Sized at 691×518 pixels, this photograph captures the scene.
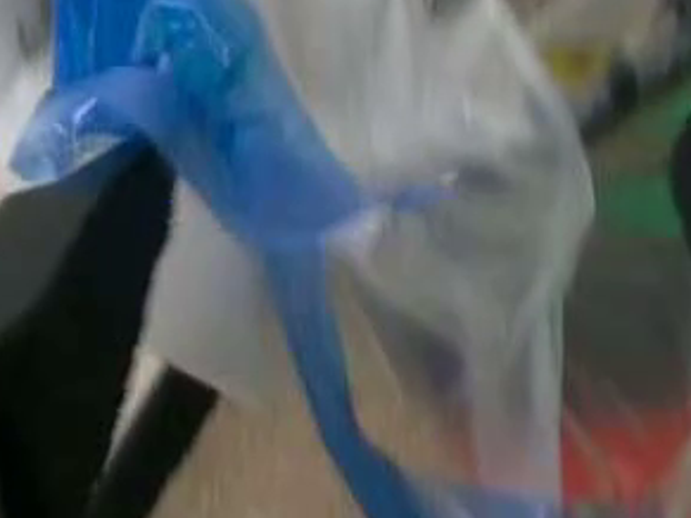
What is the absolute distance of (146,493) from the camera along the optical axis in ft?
1.812

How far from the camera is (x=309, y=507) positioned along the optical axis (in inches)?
19.67

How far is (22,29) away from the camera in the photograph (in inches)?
15.44

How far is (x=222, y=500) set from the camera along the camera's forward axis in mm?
537
